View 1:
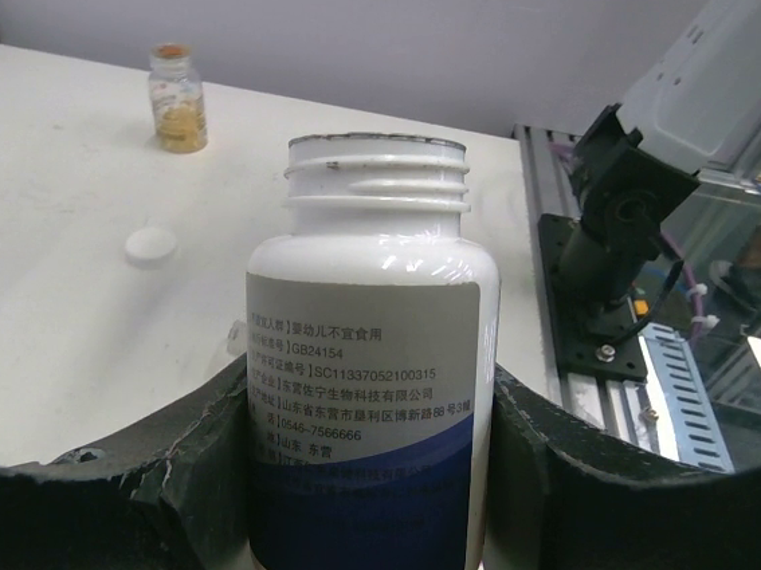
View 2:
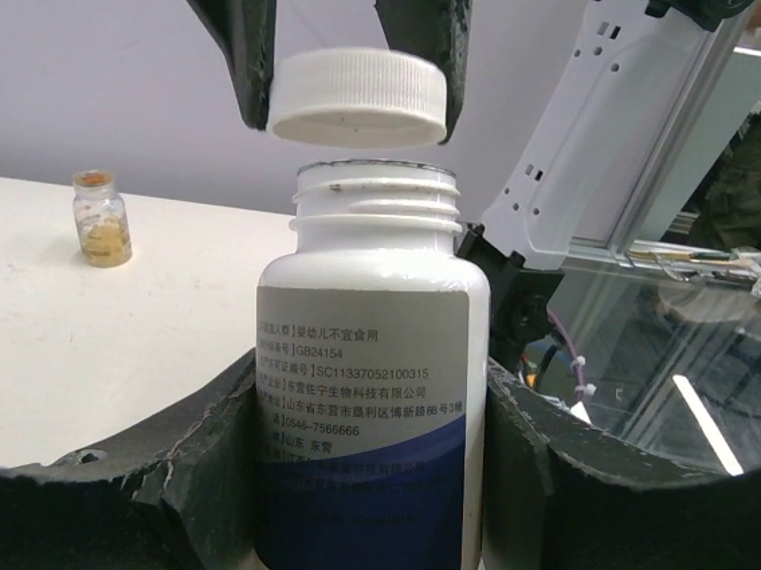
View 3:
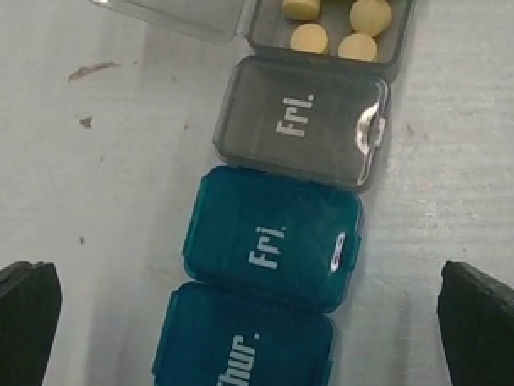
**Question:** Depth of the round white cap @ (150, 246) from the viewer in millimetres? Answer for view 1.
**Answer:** approx. 435 millimetres

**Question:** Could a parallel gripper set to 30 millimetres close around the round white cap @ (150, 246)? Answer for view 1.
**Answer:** no

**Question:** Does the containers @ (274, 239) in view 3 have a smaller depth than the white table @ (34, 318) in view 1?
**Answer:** yes

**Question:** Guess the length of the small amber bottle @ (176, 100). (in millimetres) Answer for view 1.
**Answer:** approx. 102 millimetres

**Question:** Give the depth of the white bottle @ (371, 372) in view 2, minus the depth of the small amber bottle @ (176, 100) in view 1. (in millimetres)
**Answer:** -412 millimetres

